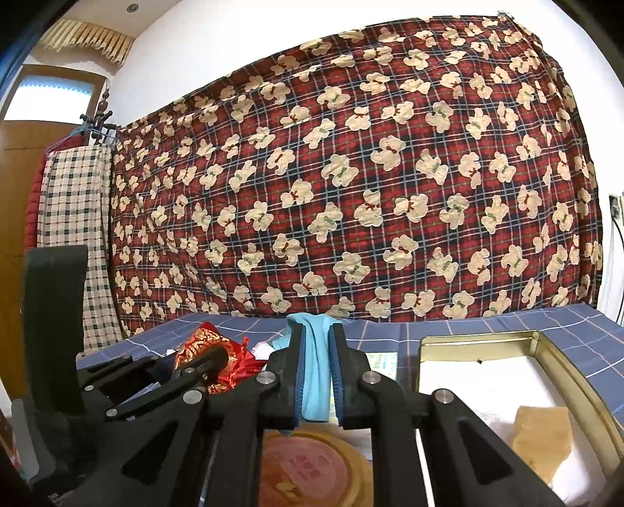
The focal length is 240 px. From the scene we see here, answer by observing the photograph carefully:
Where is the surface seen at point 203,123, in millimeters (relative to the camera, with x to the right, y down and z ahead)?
(-327, -428, 555)

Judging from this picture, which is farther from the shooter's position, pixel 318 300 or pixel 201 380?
pixel 318 300

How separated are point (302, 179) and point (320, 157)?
0.06 meters

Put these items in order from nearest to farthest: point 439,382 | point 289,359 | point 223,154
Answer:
1. point 289,359
2. point 439,382
3. point 223,154

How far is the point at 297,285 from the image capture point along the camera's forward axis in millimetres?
548

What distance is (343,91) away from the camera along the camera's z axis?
0.45 metres

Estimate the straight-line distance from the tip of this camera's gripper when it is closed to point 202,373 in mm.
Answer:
81

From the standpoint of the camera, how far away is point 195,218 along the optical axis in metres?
0.60

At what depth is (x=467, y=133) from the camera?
385 millimetres

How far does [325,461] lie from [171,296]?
79.9 cm

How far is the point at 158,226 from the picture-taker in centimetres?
64.7

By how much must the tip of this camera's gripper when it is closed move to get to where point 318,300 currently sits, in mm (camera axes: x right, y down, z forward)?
(6, 37, 416)

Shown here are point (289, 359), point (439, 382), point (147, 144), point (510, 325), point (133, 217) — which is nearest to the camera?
point (289, 359)

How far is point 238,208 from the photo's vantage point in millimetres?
553

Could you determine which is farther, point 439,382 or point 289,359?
point 439,382

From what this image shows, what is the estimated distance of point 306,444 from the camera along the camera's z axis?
0.14 meters

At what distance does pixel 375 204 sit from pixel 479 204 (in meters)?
0.24

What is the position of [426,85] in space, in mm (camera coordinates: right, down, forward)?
(250, -409, 376)

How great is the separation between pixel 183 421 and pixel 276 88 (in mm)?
653

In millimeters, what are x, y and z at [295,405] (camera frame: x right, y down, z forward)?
(-6, 44, 69)

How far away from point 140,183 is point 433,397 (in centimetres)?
98.0

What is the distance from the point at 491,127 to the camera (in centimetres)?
36.2

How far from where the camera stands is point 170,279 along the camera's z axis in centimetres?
72.5

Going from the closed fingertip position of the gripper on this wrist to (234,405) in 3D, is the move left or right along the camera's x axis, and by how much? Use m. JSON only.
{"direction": "left", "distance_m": 0.026}

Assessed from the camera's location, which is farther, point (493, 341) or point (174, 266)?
point (174, 266)

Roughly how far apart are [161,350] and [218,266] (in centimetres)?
27.2

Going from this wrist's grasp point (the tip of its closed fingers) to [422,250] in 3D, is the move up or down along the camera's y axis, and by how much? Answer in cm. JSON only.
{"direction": "up", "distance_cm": 7.3}
